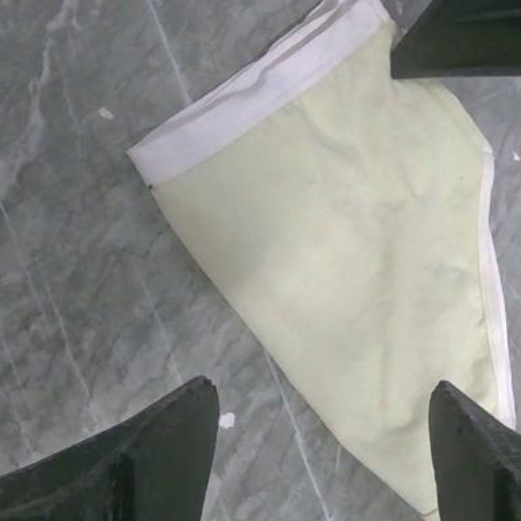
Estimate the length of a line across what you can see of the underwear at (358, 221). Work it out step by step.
Real size ≈ 22.3 cm
Edge pixels: (240, 70), (514, 420)
Size in pixels = √((514 - 240)² + (420 - 70)²) = 444 px
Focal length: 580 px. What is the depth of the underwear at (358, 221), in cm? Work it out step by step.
Depth = focal length · real size / size in pixels = 580 · 22.3 / 444 = 29.1 cm
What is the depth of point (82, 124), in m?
0.221
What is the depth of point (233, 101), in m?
0.246
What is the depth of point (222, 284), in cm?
24.4
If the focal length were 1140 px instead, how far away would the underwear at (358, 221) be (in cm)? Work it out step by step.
Depth = focal length · real size / size in pixels = 1140 · 22.3 / 444 = 57.3 cm
